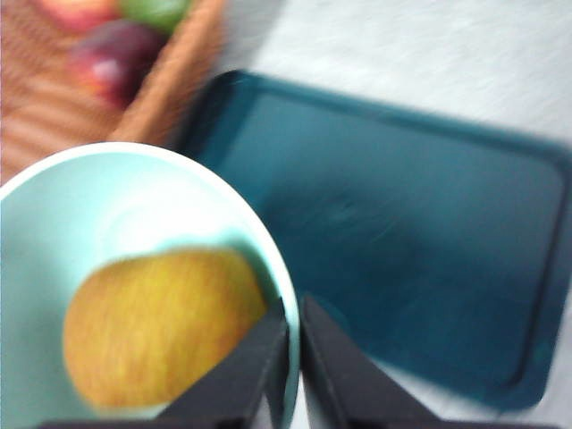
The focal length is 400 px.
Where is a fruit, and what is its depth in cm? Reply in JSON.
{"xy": [112, 60], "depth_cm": 26.5}
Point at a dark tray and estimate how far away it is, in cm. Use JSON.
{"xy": [424, 223], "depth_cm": 25.3}
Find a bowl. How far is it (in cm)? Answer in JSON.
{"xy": [96, 205], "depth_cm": 14.3}
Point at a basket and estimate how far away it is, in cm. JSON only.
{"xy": [48, 116], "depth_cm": 33.1}
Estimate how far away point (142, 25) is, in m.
0.279
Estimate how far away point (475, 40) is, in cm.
29.0
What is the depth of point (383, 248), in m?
0.252
